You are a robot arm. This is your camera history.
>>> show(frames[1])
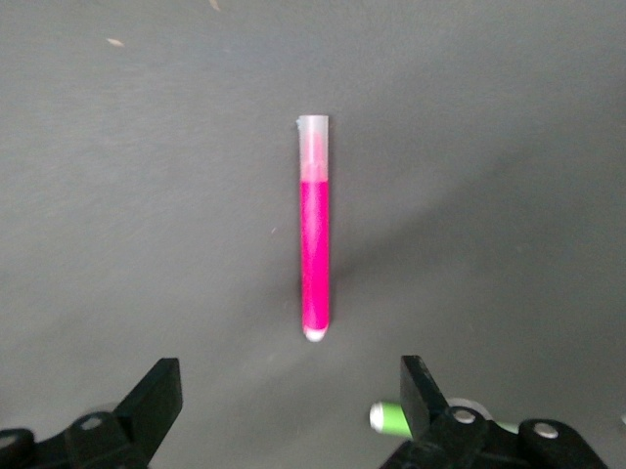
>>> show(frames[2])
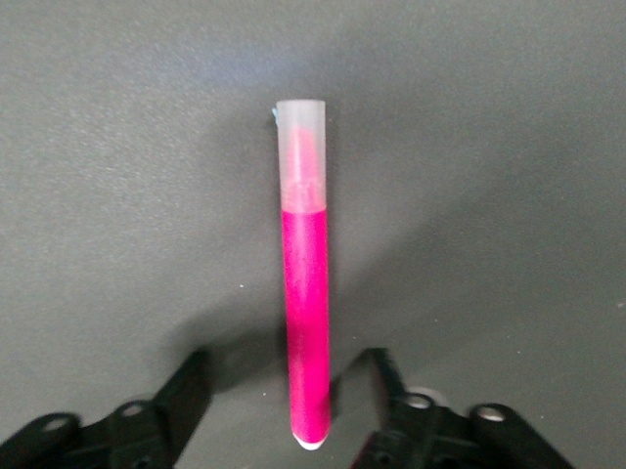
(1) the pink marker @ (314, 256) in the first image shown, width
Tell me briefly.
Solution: Looks like 0.7 inches.
